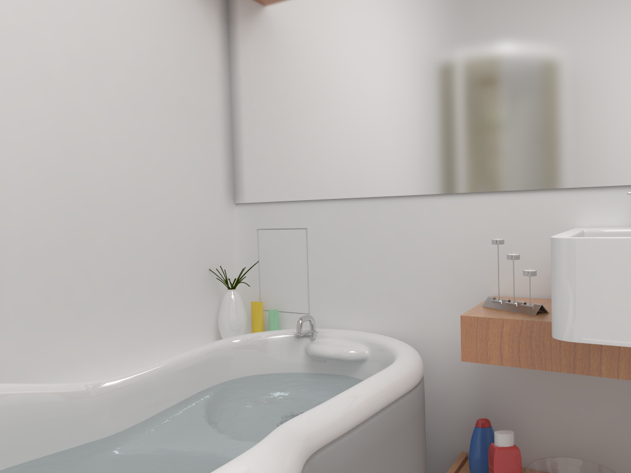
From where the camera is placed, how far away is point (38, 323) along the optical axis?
153 cm

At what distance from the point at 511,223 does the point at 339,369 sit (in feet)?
2.48

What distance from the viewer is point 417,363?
5.14ft

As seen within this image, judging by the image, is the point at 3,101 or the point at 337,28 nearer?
the point at 3,101

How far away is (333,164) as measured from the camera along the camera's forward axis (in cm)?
201

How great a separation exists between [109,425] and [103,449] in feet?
0.29

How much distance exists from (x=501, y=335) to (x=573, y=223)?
470 millimetres

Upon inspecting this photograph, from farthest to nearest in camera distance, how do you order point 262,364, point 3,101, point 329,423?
point 262,364
point 3,101
point 329,423

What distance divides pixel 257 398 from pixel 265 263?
2.22 feet

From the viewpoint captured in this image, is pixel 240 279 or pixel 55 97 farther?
pixel 240 279

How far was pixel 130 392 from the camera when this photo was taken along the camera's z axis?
58.1 inches

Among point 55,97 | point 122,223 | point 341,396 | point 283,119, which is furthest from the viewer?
point 283,119

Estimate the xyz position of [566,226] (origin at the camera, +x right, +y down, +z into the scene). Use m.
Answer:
(0.75, -0.03, 1.63)

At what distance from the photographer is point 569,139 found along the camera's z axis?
1.61 metres

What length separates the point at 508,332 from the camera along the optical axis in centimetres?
138

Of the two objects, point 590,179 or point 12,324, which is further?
point 590,179

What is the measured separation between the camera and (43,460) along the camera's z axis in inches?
50.4

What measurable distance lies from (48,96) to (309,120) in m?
0.89

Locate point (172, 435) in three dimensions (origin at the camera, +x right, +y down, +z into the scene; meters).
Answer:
(-0.37, 0.51, 1.41)

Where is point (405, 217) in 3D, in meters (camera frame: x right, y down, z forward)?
(0.31, -0.07, 1.89)

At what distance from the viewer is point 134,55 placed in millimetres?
1819

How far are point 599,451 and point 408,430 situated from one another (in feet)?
2.05

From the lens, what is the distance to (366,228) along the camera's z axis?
197 centimetres
